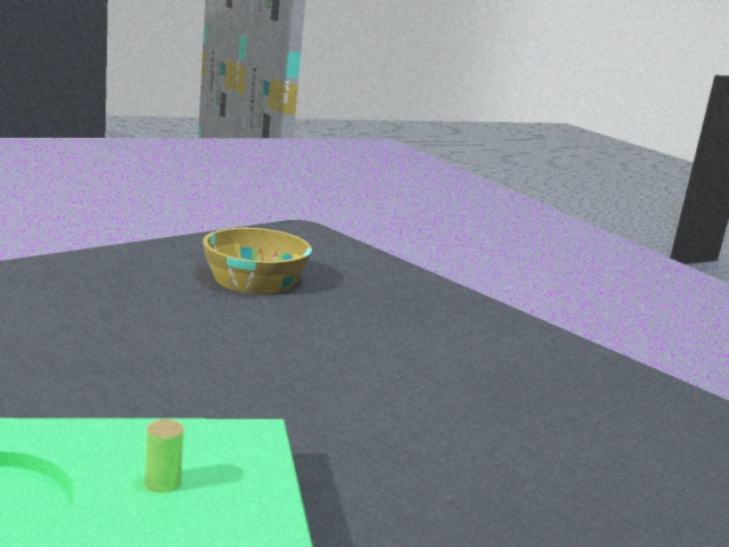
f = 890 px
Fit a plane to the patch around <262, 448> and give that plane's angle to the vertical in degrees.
90
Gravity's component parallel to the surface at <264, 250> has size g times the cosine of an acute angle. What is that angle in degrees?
22
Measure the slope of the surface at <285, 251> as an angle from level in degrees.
70
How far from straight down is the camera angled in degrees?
71
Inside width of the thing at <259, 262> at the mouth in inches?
2
